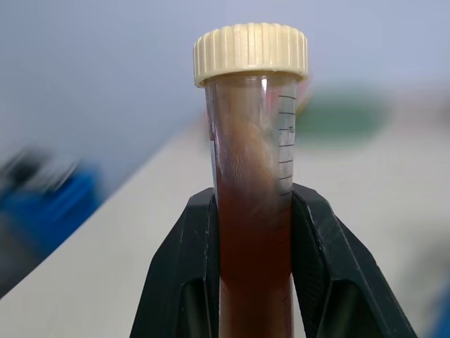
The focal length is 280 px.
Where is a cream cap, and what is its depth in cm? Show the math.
Pixel: (246, 47)
Opposite edges: (193, 58), (307, 47)
Size in the image = √((307 - 193)² + (58 - 47)²) = 115 px
True size ≈ 3.0 cm
Depth = focal length · true size / size in the image = 280 · 3.0 / 115 = 7.3 cm
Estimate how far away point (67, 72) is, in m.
0.800
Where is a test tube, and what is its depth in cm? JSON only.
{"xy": [250, 67], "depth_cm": 6.8}
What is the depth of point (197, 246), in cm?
6.5
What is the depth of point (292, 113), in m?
0.077
